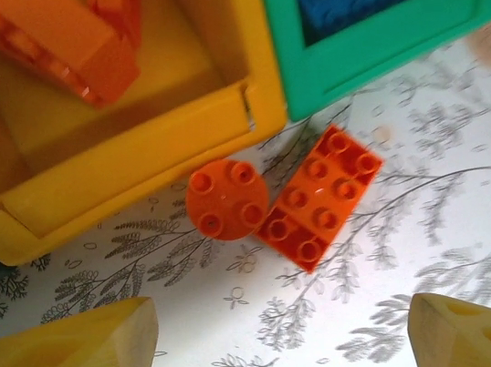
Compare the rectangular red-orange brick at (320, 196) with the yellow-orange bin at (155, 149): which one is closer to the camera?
the yellow-orange bin
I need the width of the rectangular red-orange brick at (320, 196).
roughly 3.1 cm
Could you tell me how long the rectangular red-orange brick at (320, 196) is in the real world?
roughly 6.2 cm
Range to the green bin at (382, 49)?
roughly 15.2 cm
